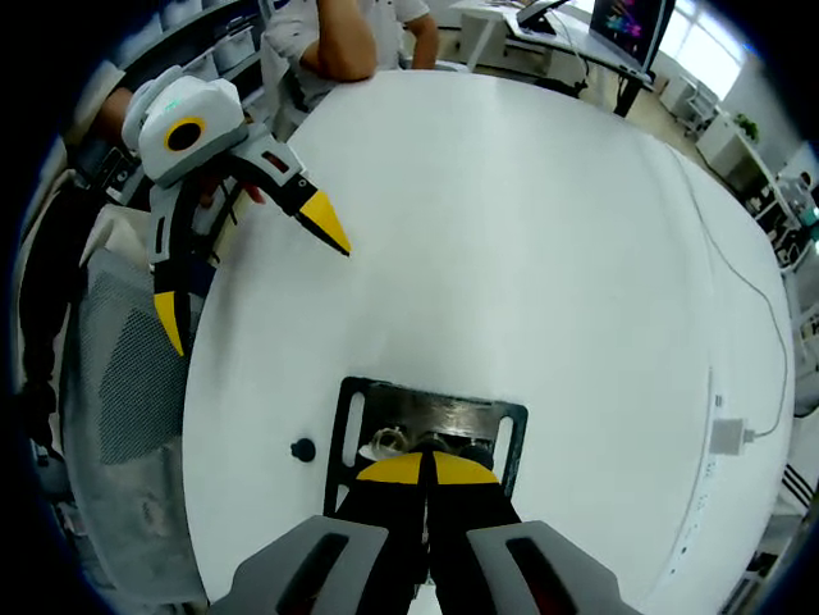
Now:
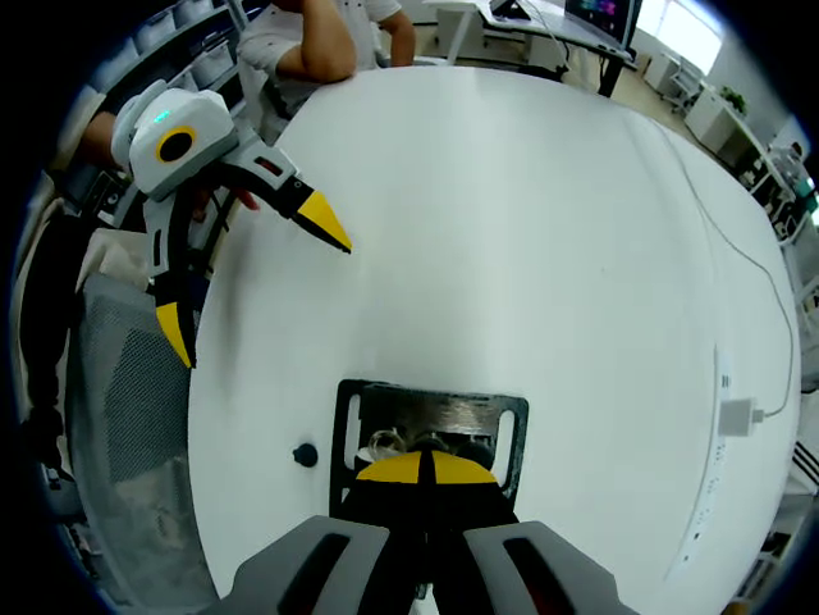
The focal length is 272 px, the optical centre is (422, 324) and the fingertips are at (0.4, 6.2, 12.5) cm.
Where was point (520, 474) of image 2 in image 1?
[515, 480]
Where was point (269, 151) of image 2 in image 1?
[277, 147]
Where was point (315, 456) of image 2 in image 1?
[313, 451]
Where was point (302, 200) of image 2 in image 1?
[305, 199]
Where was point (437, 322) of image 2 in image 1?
[438, 325]
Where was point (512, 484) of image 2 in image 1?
[507, 489]
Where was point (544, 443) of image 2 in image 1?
[541, 451]
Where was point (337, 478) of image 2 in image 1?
[333, 475]
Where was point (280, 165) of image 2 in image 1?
[287, 162]
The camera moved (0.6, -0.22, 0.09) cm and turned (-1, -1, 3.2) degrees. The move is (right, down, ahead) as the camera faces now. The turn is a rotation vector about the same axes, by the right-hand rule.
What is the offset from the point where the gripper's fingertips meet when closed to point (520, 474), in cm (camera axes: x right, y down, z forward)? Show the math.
Match in image 1: (515, 480)
Lens distortion: too large to triangulate
Depth by eye ≈ 16.1 cm
Right of the camera ≈ 6.9 cm
Down from the camera ≈ 10.5 cm
From the fingertips = (right, down, depth) − fingertips = (6.9, 10.5, 16.1) − (0.4, 6.2, 12.5) = (6.5, 4.3, 3.6) cm
If I closed now, would that point be between the fingertips? no
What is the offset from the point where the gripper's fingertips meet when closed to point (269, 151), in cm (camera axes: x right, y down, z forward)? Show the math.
Match in image 1: (277, 147)
Lens distortion: too large to triangulate
Depth by eye ≈ 14.1 cm
Right of the camera ≈ -10.9 cm
Down from the camera ≈ -12.3 cm
From the fingertips = (right, down, depth) − fingertips = (-10.9, -12.3, 14.1) − (0.4, 6.2, 12.5) = (-11.3, -18.5, 1.6) cm
If I closed now, would that point be between the fingertips? no
